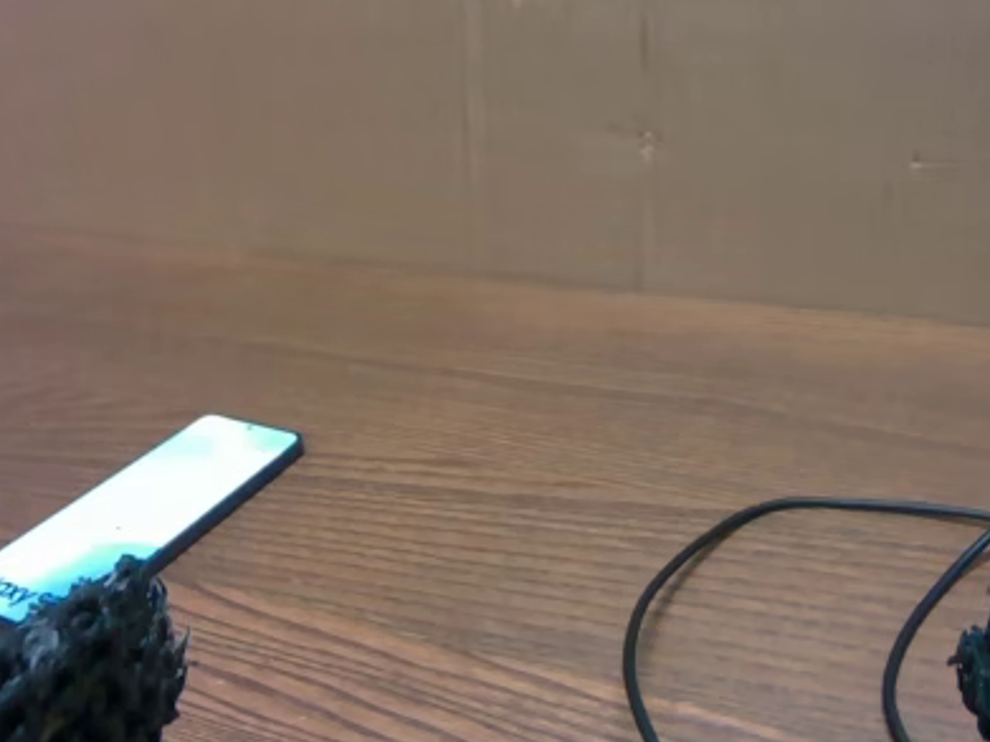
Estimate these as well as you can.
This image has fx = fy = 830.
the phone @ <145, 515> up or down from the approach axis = down
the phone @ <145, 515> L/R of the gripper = left
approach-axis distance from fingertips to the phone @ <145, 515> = 0.25 m
